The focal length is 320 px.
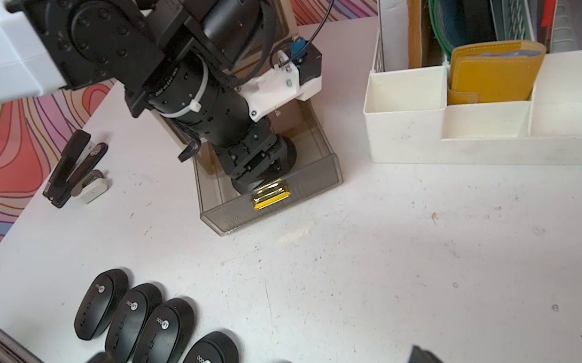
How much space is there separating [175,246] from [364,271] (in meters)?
0.279

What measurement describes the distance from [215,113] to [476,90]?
28.7cm

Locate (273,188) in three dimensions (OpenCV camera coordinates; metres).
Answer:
(-0.025, 0.009, 0.404)

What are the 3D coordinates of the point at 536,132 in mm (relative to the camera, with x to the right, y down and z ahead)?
(276, -52, 384)

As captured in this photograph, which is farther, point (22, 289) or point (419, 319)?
point (22, 289)

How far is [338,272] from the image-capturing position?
1.252ft

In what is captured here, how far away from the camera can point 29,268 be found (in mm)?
539

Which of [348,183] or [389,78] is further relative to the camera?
[348,183]

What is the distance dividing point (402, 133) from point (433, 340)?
0.708 feet

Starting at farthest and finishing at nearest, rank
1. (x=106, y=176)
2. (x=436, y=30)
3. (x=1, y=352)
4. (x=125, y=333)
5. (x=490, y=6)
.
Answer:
(x=106, y=176) → (x=1, y=352) → (x=125, y=333) → (x=436, y=30) → (x=490, y=6)

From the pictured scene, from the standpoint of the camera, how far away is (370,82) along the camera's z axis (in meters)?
0.415

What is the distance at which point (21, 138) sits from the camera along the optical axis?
0.678m

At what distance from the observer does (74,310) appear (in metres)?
0.461

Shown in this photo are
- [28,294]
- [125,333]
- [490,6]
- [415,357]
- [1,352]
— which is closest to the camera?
[415,357]

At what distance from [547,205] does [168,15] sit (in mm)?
412

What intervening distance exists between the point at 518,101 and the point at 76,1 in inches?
16.45

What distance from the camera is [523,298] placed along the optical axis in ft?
1.049

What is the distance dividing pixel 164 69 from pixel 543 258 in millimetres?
397

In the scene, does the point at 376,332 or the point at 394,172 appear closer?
the point at 376,332

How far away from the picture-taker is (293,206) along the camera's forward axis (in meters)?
0.447

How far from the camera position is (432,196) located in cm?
40.1

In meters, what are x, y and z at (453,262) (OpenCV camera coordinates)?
(0.173, 0.083, 0.354)

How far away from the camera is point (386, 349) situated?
0.327 meters
